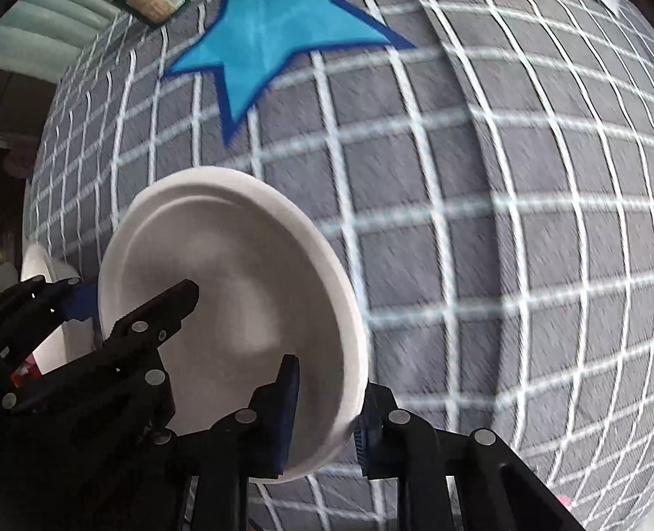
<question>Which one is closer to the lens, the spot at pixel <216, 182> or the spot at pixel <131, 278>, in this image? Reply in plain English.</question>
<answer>The nearer one is the spot at pixel <216, 182>.</answer>
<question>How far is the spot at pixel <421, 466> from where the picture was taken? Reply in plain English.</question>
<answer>Maybe 5.1 cm.</answer>
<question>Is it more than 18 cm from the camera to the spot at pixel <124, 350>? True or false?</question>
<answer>False</answer>
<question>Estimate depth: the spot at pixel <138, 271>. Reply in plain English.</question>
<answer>Estimated at 12.5 cm.</answer>
